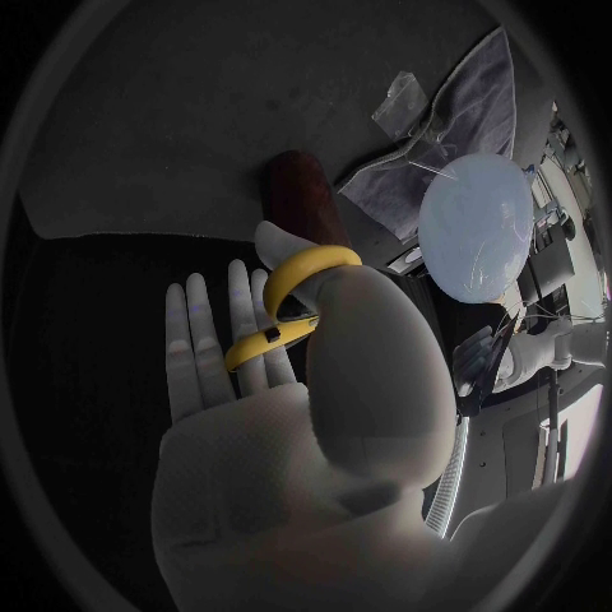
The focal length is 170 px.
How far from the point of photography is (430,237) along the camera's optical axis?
0.655 feet

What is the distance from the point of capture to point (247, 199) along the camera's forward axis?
20.0cm

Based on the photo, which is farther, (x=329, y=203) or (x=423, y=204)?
(x=423, y=204)

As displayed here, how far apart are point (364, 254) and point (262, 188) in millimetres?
310

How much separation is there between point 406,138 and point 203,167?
0.242 meters

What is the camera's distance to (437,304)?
220.8 cm

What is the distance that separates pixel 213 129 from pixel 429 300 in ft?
9.313

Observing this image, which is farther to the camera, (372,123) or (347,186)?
(347,186)

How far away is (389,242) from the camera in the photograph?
0.398m

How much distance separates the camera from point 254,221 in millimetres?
237

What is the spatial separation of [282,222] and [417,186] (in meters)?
0.256

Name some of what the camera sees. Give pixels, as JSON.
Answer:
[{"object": "balloon", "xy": [476, 226]}]

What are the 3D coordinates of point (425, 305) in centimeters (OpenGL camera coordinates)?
(168.0, -1.2, -199.3)

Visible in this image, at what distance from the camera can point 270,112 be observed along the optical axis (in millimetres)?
120

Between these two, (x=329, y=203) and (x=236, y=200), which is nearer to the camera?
(x=329, y=203)

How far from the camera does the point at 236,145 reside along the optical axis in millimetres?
138

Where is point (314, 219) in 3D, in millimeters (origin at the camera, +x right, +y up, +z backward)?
(10, 56, -135)

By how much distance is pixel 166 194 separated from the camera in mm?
146
